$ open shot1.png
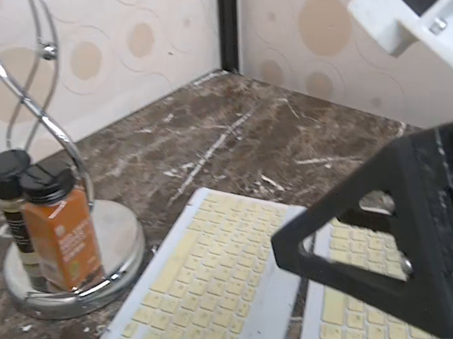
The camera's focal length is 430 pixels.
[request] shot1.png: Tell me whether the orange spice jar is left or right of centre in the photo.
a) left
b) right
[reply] a
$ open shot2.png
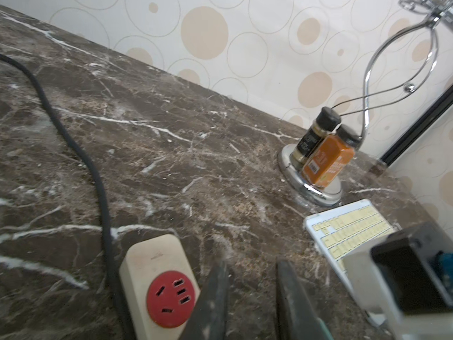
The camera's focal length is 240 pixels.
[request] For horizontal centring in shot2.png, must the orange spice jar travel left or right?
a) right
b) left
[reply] b
